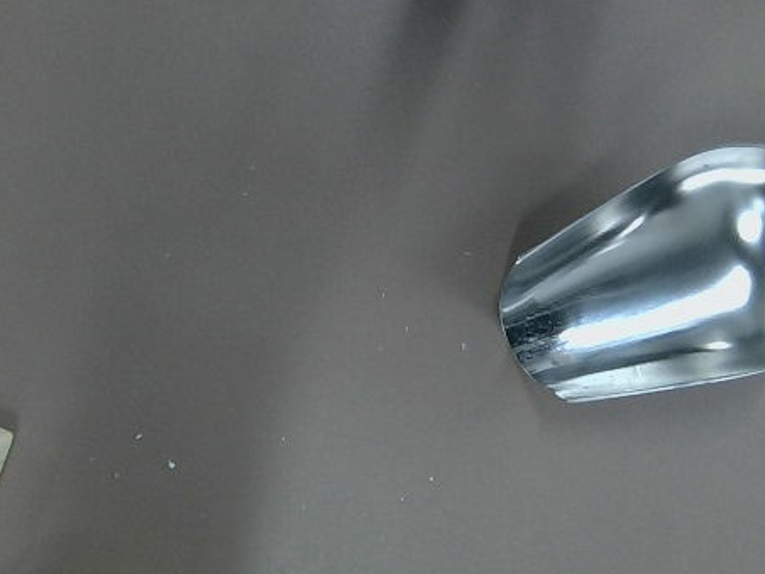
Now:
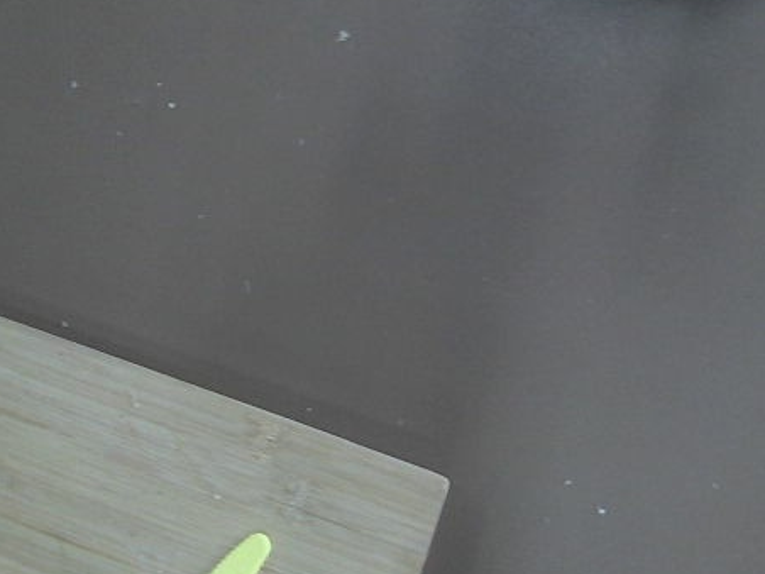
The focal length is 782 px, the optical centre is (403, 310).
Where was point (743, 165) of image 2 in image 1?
[318, 128]
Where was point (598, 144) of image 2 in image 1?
[179, 99]
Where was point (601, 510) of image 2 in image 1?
[171, 464]
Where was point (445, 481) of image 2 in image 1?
[3, 433]
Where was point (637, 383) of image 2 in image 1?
[210, 338]
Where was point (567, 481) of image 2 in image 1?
[138, 436]
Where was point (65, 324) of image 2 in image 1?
out of view
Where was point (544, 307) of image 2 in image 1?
[120, 259]
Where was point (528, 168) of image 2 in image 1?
[108, 118]
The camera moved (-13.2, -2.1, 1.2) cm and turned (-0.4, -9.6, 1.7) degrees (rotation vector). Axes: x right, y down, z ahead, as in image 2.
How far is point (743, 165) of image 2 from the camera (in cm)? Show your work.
Match in image 1: (318, 128)
Lens distortion: small
With the camera's turn undone = (318, 128) rotated by (0.4, 9.6, -1.7) degrees = (444, 124)
Parallax in x = 444 − 743 = -299 px
Pixels from centre = 444 − 403 = 41 px
Depth = (focal length × move right − pixels from centre × move ahead) / parallax = (782 × (-13.2) − 41 × 1.2) / (-299) = (-10322.4 − 49.2) / (-299) = -10371.6 / (-299) = 34.7 cm
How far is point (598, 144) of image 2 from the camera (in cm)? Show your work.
Match in image 1: (179, 99)
Lens distortion: small
With the camera's turn undone = (179, 99) rotated by (0.4, 9.6, -1.7) degrees = (309, 105)
Parallax in x = 309 − 598 = -289 px
Pixels from centre = 309 − 403 = -94 px
Depth = (focal length × move right − pixels from centre × move ahead) / parallax = (782 × (-13.2) − (-94) × 1.2) / (-289) = (-10322.4 − (-112.8)) / (-289) = -10209.6 / (-289) = 35.3 cm
